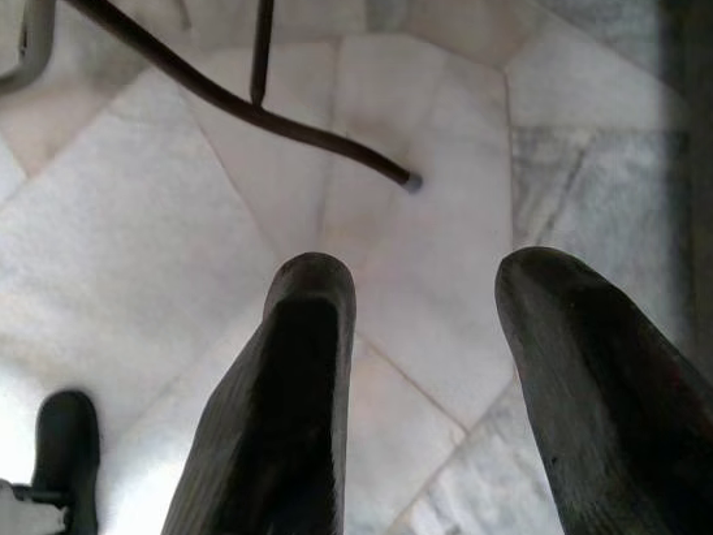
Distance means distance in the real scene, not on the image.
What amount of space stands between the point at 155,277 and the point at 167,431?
0.188 metres

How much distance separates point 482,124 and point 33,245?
606 mm

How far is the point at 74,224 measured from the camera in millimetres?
662

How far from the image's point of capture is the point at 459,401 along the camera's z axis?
2.169 feet

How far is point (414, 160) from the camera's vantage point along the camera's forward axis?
70.4 centimetres

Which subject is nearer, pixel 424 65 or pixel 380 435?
pixel 380 435

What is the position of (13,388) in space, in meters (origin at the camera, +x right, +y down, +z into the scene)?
(-0.415, 0.147, 0.630)

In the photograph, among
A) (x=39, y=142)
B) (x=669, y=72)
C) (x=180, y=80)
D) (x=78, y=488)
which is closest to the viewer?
(x=180, y=80)

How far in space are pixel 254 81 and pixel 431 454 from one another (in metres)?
0.483

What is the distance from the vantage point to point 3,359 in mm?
634

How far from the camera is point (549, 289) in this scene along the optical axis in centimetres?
8.4

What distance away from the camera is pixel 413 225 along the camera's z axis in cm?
69.0

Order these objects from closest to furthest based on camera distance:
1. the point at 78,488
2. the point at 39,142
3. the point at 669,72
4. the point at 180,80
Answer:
the point at 180,80
the point at 78,488
the point at 39,142
the point at 669,72

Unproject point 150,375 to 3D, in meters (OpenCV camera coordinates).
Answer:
(-0.252, 0.132, 0.640)

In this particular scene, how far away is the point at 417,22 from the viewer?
2.437ft

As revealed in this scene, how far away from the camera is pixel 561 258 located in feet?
0.316

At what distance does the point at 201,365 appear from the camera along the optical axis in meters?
0.646

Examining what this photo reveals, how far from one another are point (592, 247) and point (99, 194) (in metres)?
0.649

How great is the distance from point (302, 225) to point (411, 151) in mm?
177

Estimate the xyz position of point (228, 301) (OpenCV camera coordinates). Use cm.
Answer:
(-16.0, 4.2, 65.9)

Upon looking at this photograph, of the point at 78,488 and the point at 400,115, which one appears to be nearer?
the point at 78,488

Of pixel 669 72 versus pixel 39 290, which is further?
pixel 669 72

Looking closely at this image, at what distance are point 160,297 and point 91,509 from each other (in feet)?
0.841
